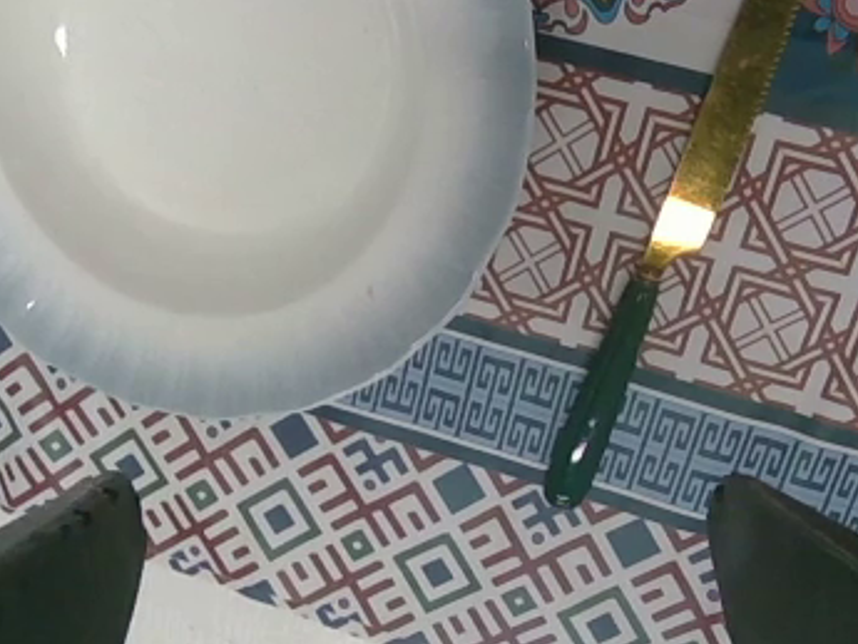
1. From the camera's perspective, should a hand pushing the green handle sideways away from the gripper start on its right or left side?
left
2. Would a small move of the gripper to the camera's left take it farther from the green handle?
yes
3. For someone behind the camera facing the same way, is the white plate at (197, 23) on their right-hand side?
no
